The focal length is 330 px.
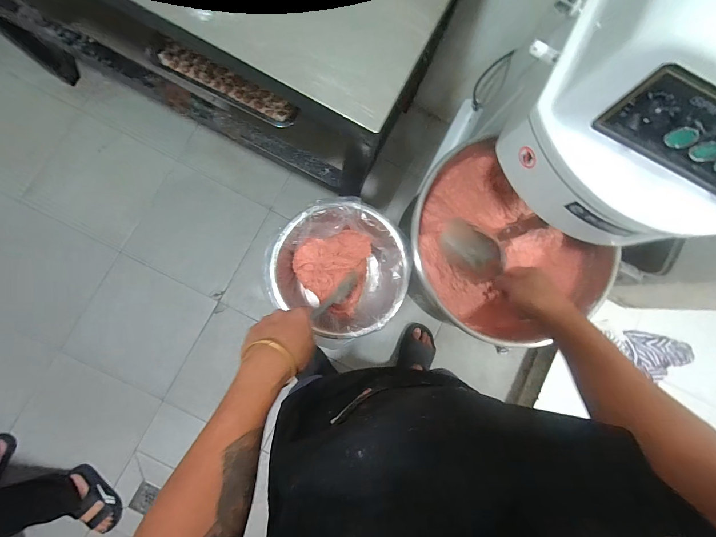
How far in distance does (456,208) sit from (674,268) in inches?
27.64

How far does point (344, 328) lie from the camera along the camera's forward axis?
0.734 metres

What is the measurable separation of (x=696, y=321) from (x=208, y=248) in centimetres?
197.5

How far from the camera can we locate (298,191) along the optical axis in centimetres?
131.3

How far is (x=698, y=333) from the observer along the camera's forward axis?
1358 mm

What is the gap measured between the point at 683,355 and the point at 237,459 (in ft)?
5.229

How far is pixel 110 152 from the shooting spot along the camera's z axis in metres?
1.296

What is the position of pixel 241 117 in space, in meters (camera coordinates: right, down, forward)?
(-0.295, -0.383, 0.844)

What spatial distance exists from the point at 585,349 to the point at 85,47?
124.9 centimetres

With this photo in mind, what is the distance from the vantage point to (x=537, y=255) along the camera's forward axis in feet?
2.731

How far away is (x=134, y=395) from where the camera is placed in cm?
120.5

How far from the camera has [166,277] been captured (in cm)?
126.5

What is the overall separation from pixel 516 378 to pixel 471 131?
3.029 feet

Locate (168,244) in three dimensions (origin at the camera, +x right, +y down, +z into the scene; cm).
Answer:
(-73.7, -9.3, 130.2)

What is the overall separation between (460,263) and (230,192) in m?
1.060

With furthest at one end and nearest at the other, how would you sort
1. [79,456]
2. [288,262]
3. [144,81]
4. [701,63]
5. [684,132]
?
[79,456]
[144,81]
[288,262]
[684,132]
[701,63]

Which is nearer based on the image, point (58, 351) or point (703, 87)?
point (703, 87)

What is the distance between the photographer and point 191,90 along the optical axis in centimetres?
83.9

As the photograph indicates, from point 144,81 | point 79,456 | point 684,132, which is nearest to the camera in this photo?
point 684,132

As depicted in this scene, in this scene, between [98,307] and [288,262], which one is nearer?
[288,262]

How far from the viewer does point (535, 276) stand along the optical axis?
46.3cm

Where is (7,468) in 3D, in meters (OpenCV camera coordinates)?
(-1.207, 0.690, 1.152)

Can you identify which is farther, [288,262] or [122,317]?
[122,317]
